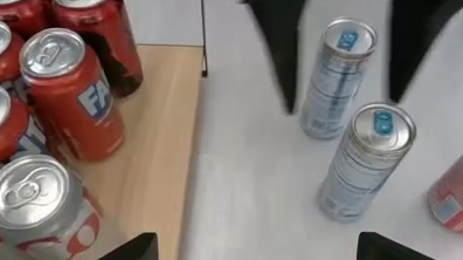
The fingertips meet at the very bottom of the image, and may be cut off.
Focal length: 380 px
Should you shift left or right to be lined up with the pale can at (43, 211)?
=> left
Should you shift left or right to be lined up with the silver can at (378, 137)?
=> right
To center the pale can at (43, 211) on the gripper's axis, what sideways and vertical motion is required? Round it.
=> 0.12 m to the left, 0.04 m down
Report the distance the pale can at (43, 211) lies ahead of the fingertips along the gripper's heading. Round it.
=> about 0.12 m
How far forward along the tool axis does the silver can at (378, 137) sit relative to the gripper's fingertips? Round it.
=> about 0.19 m
